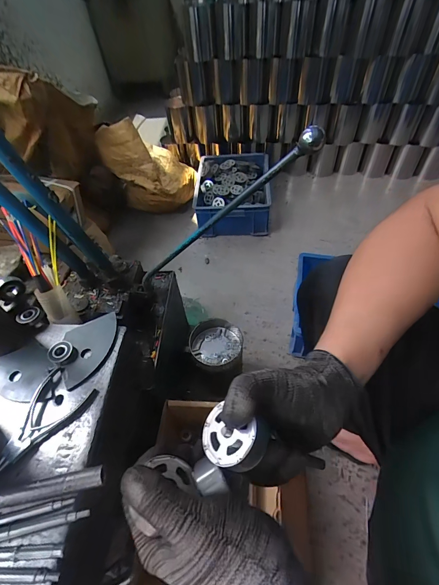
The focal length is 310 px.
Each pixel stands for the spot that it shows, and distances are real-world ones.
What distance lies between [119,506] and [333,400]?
2.023 feet

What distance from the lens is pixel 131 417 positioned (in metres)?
0.709

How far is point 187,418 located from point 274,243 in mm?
785

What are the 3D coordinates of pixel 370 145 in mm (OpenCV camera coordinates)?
(708, -688, 1430)

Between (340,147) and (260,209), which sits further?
(340,147)

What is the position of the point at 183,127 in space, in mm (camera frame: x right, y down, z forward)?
(-172, -797, 1475)

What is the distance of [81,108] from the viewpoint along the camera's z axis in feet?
3.108

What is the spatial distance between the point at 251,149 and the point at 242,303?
32.26 inches

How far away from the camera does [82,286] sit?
2.103 feet

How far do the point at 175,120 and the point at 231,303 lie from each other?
0.978m

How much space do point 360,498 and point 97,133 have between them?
132.5 centimetres

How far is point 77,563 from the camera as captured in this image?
1.916 ft

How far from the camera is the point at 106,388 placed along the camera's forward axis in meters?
0.419

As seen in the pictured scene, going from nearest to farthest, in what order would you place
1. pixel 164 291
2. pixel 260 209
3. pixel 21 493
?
pixel 21 493
pixel 164 291
pixel 260 209

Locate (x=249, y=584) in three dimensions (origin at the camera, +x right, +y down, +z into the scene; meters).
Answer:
(0.019, 0.188, 0.197)

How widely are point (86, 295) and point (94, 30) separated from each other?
224.5 cm

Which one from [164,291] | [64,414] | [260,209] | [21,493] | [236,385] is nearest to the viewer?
[236,385]

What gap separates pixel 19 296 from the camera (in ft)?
1.570

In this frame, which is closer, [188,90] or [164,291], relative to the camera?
[164,291]

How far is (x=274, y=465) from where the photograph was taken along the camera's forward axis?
0.258 metres

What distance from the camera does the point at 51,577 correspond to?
29.5cm

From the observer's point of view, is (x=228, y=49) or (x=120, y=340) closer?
(x=120, y=340)

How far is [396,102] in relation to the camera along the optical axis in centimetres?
127.6
